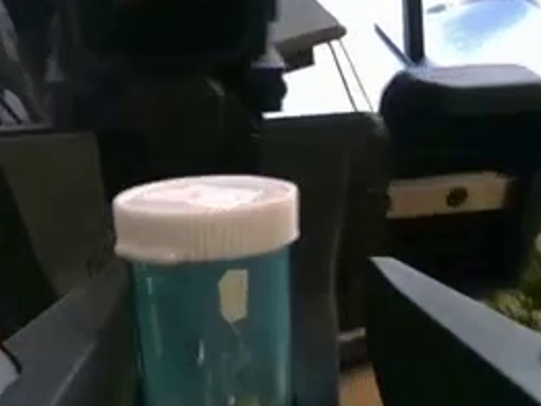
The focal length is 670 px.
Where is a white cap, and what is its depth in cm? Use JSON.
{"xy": [210, 218], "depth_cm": 8.9}
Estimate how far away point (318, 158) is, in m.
0.150
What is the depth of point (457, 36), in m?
2.795
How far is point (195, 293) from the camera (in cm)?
9.2
